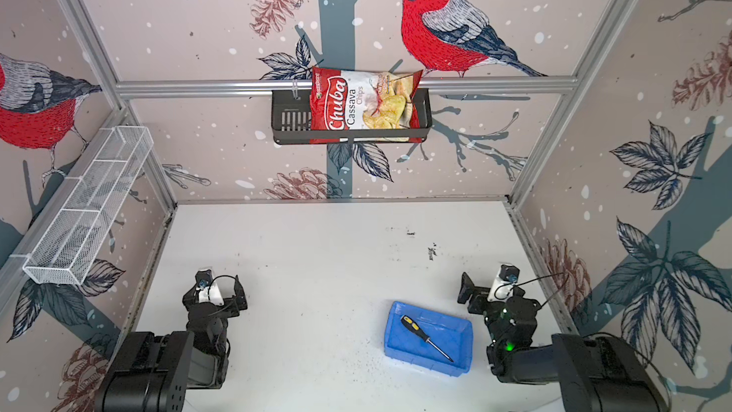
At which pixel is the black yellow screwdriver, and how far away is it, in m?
(412, 324), 0.919 m
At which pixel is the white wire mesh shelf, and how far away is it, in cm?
(65, 254), 70.7 cm
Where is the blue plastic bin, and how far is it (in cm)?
(454, 336), 92.0 cm
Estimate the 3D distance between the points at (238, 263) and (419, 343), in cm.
55.4
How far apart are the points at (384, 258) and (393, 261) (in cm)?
2.9
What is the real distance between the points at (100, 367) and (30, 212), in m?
0.42
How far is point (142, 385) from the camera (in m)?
0.46
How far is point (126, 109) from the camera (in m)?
0.98
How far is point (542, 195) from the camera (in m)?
1.18
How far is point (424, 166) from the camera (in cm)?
118.9
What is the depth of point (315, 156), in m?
1.15
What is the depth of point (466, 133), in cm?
109.6
